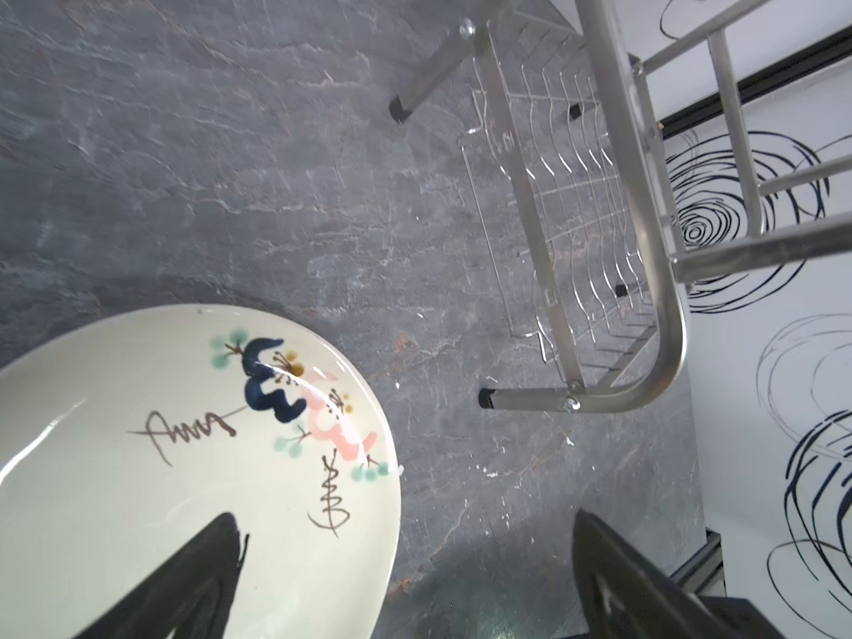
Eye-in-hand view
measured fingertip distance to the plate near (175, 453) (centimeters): 13.1
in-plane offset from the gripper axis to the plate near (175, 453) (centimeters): 10.8 left; 3.8 down
